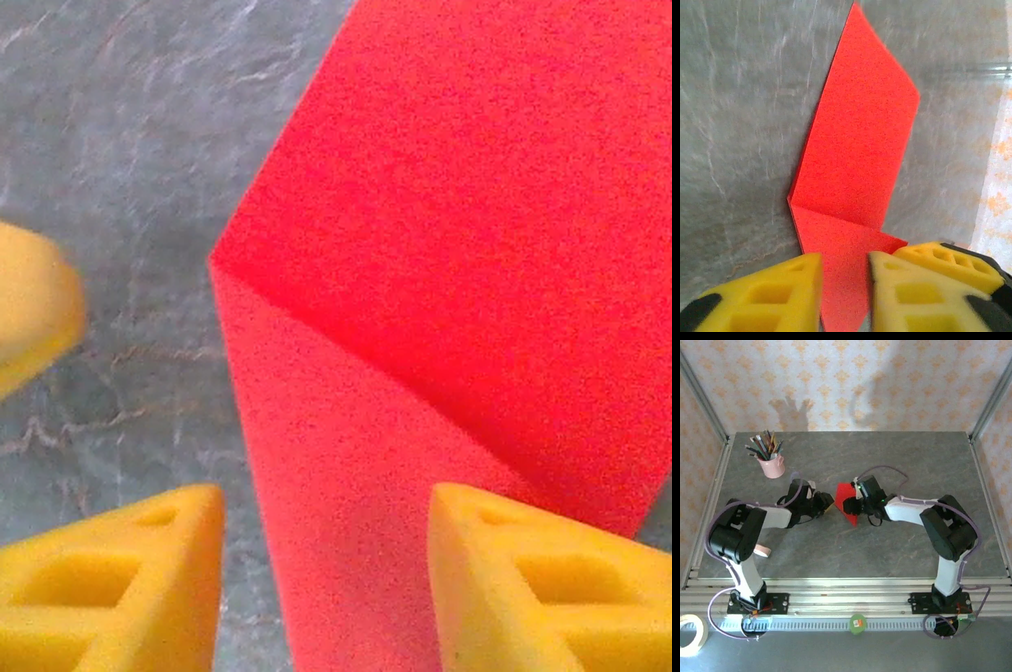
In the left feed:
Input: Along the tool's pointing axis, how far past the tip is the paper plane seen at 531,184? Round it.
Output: 2 inches
